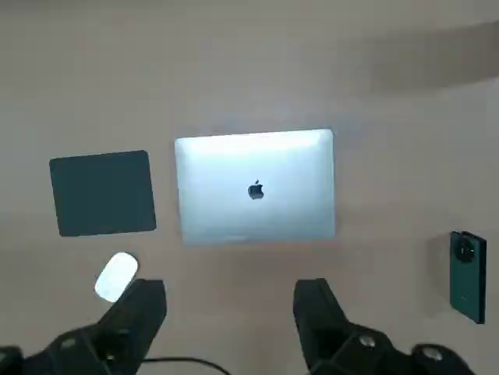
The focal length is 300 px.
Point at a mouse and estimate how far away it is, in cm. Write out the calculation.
Location: (117, 276)
Edges: (100, 297), (132, 255)
Span in the image = sqrt((132 - 100)^2 + (297 - 255)^2) = 53 px
True span ≈ 11.3 cm
Distance from the camera = focal length * true span / span in the image = 300 * 11.3 / 53 = 64.0 cm
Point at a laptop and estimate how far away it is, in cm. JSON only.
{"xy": [256, 187], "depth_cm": 59.2}
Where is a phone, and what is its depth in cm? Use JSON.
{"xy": [468, 276], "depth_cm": 55.1}
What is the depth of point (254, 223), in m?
0.60
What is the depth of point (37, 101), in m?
0.60
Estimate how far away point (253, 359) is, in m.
0.64
